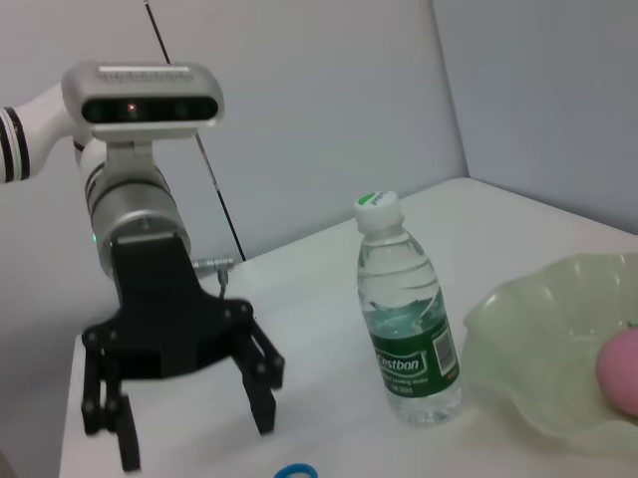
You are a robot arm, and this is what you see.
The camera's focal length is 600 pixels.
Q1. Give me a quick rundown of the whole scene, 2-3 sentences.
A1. A white robot arm with a black gripper and a camera mounted on it hangs over a white table on the left. A clear plastic bottle stands near the middle, with a pale green wavy-edged bowl holding a pink round object at the right. Part of a blue ring-shaped item shows at the bottom edge, and there are plain light grey panels behind.

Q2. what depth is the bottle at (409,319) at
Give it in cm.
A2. 42.0 centimetres.

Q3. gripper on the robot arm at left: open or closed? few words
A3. Open, fingers spread apart

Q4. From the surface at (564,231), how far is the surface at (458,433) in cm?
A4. 32.2 centimetres.

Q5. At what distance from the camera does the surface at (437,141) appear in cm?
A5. 89.5 centimetres.

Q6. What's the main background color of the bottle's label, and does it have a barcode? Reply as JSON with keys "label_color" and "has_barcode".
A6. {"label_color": "green", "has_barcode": true}

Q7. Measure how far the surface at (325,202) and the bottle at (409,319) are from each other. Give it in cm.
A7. 47.5 centimetres.

